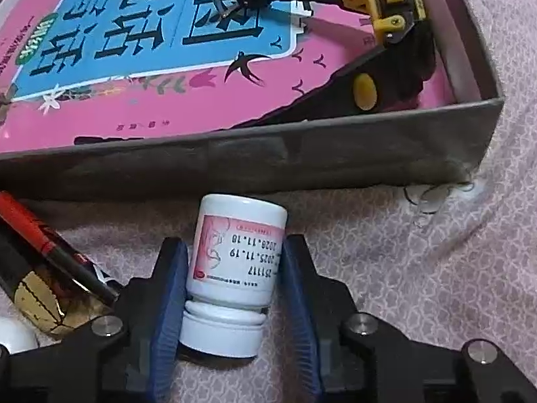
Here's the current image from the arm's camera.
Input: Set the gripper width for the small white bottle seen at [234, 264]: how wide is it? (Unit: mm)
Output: 24 mm
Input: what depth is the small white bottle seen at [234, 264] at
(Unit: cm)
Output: 10 cm
